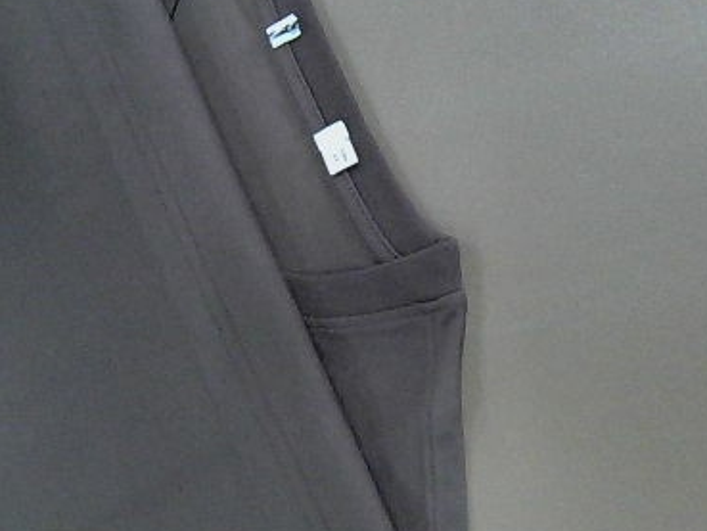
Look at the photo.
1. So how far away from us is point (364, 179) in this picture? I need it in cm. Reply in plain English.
Point (364, 179) lies at roughly 32.9 cm from the camera.
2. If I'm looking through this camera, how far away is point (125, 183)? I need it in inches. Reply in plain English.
Seen from the camera, point (125, 183) lies at a depth of 14.6 in.
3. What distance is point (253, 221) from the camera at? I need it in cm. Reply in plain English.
Relative to the camera, point (253, 221) sits at a depth of 34.4 cm.
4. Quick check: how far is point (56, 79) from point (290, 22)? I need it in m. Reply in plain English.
The real-world distance between point (56, 79) and point (290, 22) is approximately 0.113 m.
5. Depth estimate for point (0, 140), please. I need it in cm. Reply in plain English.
The camera sees point (0, 140) at a depth of 39.9 cm.
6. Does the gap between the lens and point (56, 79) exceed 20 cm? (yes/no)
yes
